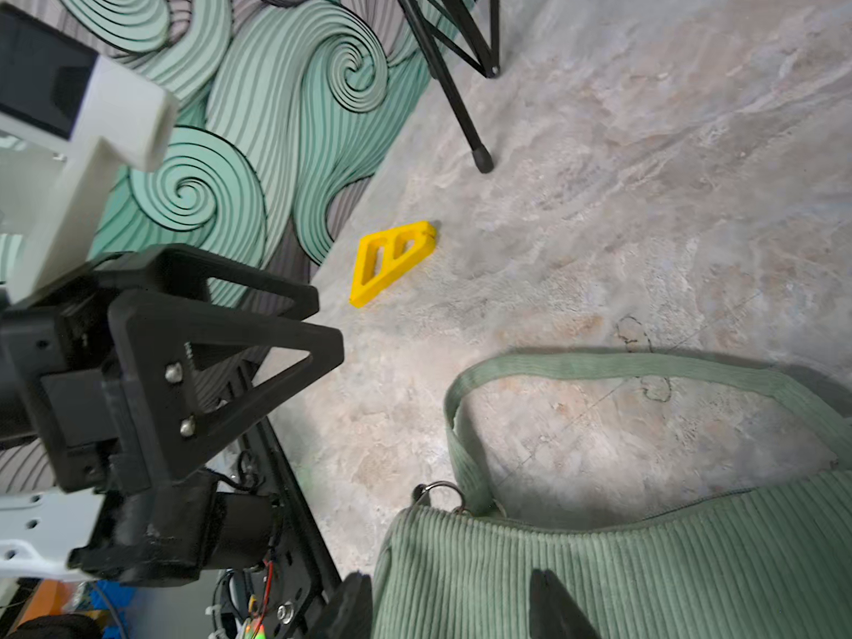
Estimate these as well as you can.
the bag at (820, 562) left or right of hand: Right
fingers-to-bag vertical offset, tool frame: 4.8 cm down
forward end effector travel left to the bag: 2.3 cm
